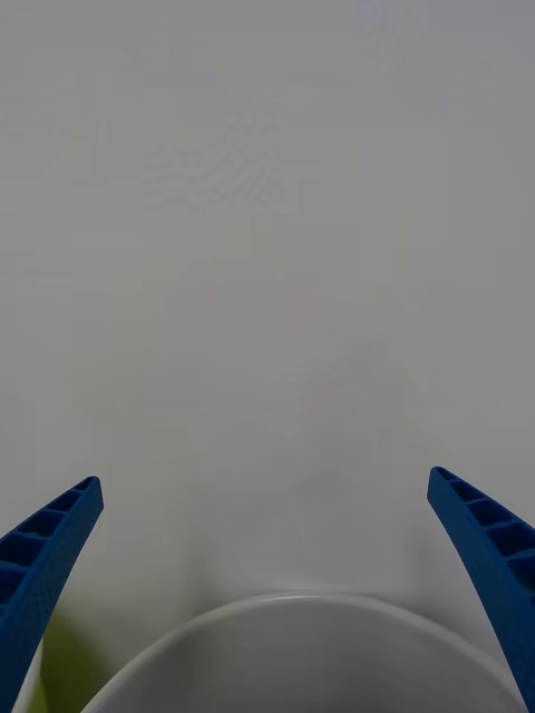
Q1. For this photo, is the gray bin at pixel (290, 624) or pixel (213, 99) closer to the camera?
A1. pixel (213, 99)

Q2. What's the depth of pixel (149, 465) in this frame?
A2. approximately 0.217 m

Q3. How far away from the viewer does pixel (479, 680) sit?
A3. approximately 0.188 m

